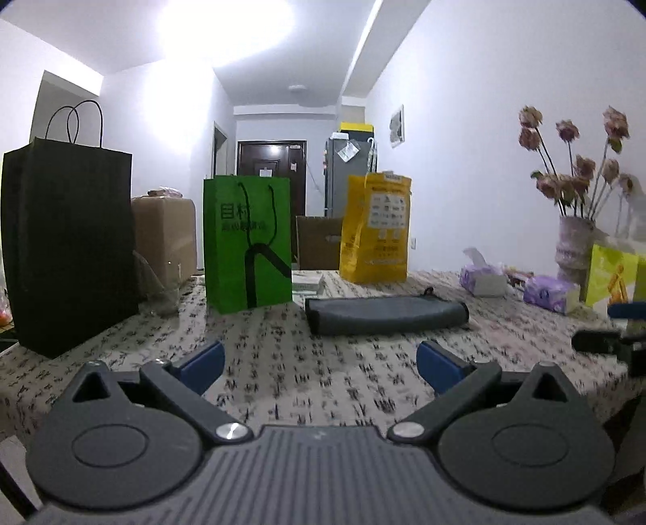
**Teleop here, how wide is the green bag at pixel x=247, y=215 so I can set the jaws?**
About 18.5 cm.

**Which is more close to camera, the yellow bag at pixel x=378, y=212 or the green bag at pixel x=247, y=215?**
Looks like the green bag.

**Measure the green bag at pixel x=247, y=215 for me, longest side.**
It measures roughly 26.9 cm.

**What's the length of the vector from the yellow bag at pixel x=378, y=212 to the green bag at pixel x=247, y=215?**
roughly 37.5 cm

